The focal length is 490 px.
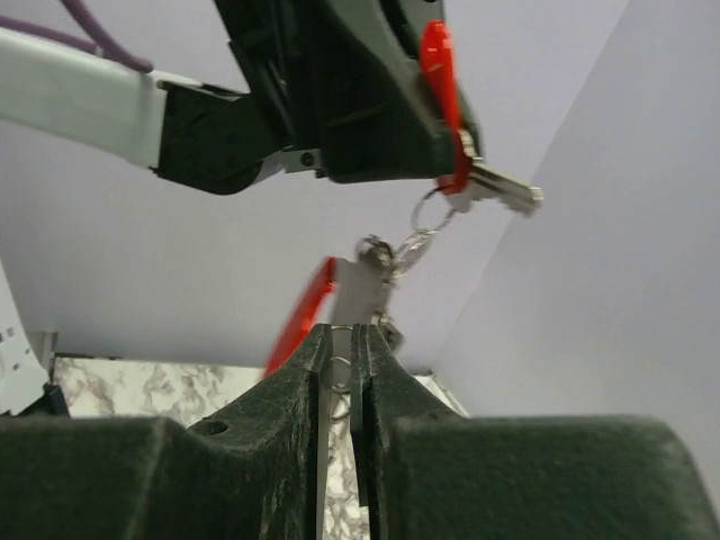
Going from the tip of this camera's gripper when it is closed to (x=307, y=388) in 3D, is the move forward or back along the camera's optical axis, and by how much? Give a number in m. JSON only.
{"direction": "back", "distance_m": 0.055}

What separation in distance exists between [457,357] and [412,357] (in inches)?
3.99

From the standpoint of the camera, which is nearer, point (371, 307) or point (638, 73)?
point (371, 307)

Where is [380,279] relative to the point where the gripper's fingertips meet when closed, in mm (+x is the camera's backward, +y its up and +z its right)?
(-15, 16, 12)

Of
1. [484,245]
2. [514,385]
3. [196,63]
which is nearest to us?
[196,63]

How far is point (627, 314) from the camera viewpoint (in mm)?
751

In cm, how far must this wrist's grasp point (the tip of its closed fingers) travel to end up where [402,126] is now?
6.6

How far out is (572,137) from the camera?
876mm

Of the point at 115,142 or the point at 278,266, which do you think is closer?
the point at 115,142

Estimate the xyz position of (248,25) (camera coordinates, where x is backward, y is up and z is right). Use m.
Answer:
(-0.272, 0.137, -0.062)

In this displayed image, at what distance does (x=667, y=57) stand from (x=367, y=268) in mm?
815

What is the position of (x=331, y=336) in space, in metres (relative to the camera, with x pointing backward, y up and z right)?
(-0.136, -0.019, -0.008)

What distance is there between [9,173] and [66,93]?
0.383 metres

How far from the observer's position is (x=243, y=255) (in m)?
0.775

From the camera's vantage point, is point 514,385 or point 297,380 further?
point 514,385

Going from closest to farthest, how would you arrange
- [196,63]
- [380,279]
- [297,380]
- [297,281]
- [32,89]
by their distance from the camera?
[297,380] → [380,279] → [32,89] → [196,63] → [297,281]

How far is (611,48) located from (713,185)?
12.39 inches

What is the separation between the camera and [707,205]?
670mm

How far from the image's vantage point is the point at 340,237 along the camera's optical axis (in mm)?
834

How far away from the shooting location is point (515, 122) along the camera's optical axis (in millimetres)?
864

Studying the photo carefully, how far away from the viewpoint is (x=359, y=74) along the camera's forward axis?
182mm

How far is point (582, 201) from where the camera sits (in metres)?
0.841

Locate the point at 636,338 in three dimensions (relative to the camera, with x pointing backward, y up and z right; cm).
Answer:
(-73.3, -10.4, 42.2)

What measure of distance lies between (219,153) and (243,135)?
0.061ft

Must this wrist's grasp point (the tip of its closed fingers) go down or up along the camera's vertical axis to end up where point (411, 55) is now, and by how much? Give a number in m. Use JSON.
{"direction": "up", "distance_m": 0.091}

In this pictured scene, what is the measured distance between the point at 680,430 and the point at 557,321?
254mm

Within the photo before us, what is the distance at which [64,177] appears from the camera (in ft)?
2.023
